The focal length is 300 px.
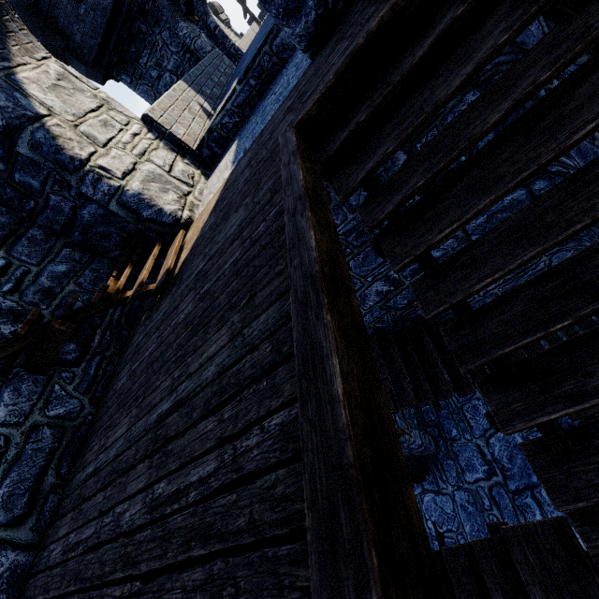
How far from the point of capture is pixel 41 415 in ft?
11.5

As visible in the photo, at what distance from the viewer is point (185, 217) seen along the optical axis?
4.87m

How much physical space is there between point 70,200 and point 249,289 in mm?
4436

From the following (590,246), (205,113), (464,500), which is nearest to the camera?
(590,246)

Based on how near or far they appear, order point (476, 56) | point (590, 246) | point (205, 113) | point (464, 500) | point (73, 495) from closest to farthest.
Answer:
point (590, 246)
point (476, 56)
point (73, 495)
point (205, 113)
point (464, 500)

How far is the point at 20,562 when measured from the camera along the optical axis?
9.16ft

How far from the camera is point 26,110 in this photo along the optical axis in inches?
150

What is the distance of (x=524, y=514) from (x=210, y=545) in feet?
31.9

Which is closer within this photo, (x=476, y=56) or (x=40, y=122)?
(x=476, y=56)

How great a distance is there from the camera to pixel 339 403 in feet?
2.67

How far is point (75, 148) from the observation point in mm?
4031

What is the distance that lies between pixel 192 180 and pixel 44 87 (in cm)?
227

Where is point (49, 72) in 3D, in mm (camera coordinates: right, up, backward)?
(-3807, 3452, -4555)

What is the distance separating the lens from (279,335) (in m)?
1.33

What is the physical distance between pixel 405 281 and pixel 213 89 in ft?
27.4

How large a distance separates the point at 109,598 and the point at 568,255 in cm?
814

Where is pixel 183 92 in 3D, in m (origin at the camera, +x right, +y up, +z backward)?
(-2.85, 5.12, -7.39)

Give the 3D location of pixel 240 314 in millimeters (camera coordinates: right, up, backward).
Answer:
(-350, -91, -1763)

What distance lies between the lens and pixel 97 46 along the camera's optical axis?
1177 cm

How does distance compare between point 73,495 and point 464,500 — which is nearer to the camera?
point 73,495

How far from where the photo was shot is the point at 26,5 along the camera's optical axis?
10.9 m

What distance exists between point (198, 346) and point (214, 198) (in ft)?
9.69

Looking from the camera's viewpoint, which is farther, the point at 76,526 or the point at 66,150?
the point at 66,150
